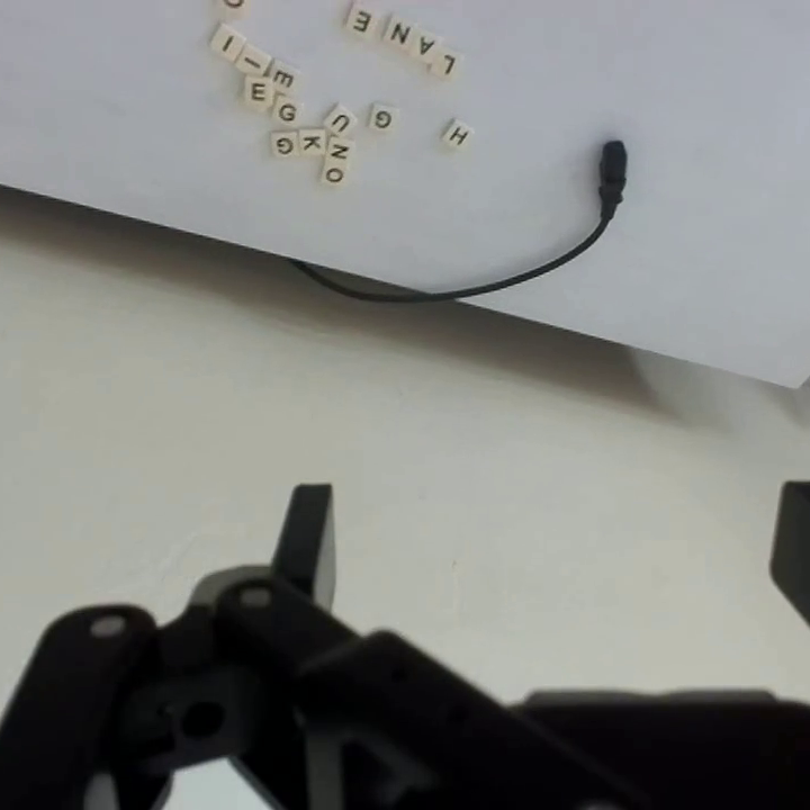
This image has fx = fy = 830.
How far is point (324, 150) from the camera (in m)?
0.595
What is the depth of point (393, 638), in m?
0.099
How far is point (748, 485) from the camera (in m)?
0.825
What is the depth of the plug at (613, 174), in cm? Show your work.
True size ≈ 5.8 cm
Edges: (613, 141), (613, 215)
Size in pixels = 215 - 141 = 74 px
Distance = focal length * true size / size in pixels = 830 * 5.8 / 74 = 65.1 cm
